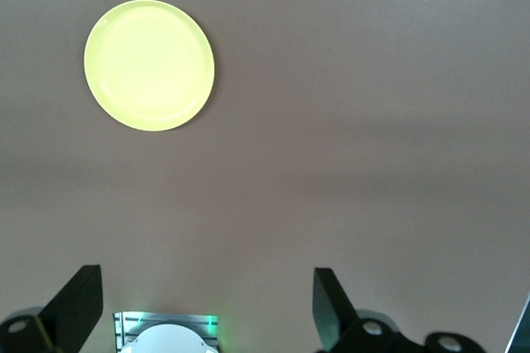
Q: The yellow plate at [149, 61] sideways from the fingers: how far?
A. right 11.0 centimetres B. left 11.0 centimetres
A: B
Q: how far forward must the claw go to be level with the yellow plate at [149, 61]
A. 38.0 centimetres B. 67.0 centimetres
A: A
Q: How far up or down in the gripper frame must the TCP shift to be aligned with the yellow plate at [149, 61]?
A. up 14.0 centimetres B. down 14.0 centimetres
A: A
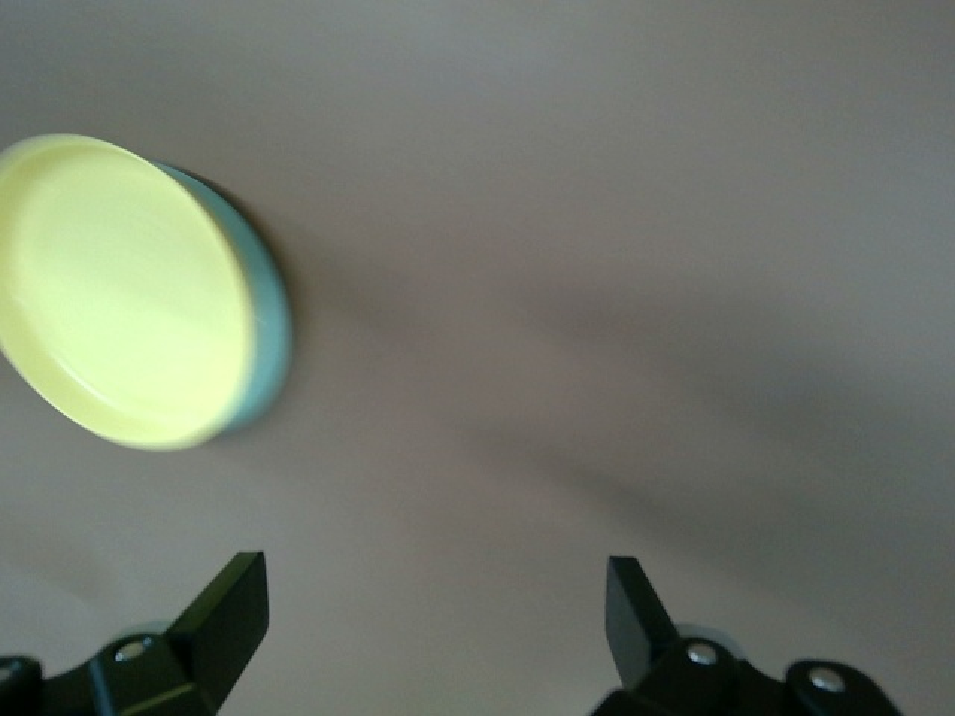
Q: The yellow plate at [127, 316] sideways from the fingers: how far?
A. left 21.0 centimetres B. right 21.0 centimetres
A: A
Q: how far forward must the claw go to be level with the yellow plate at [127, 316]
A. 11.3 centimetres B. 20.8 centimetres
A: B
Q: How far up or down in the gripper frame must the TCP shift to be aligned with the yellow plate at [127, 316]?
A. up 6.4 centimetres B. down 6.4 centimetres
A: A
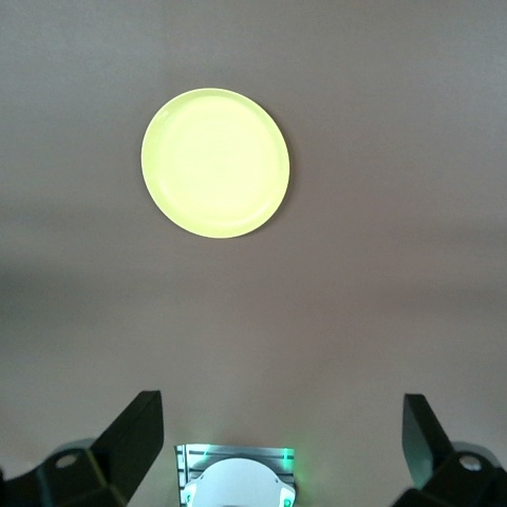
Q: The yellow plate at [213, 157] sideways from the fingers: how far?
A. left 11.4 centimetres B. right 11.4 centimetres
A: A
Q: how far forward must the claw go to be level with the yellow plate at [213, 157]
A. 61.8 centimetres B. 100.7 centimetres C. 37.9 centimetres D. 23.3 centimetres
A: C
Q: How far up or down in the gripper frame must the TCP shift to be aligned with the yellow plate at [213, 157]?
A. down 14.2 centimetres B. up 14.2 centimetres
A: B
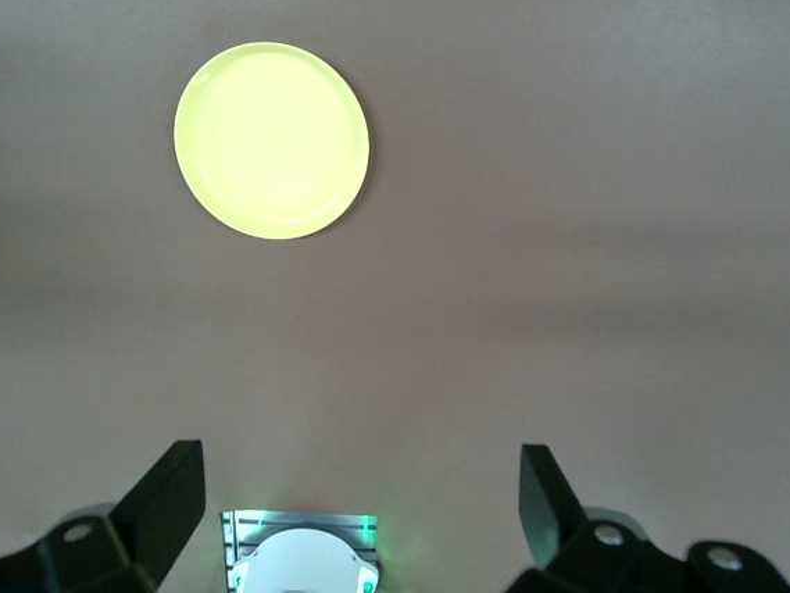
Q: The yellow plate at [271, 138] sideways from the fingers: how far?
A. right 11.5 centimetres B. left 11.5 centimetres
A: B
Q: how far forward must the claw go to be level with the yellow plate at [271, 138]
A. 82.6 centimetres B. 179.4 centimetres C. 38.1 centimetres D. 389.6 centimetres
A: C
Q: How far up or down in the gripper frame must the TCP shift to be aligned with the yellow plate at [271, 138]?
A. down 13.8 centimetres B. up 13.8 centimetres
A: B
